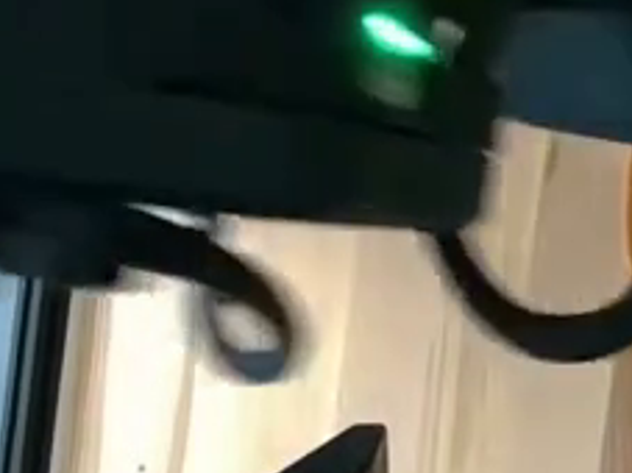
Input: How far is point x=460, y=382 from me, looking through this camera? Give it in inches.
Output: 15.8 in.
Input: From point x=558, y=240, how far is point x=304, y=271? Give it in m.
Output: 0.133 m
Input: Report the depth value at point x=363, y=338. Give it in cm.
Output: The depth is 43.4 cm.
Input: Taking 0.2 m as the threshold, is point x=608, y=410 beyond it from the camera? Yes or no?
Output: Yes
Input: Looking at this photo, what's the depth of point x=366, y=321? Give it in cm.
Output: It's about 43.4 cm away.
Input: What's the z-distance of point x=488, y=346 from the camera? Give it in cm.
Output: 39.5 cm from the camera.
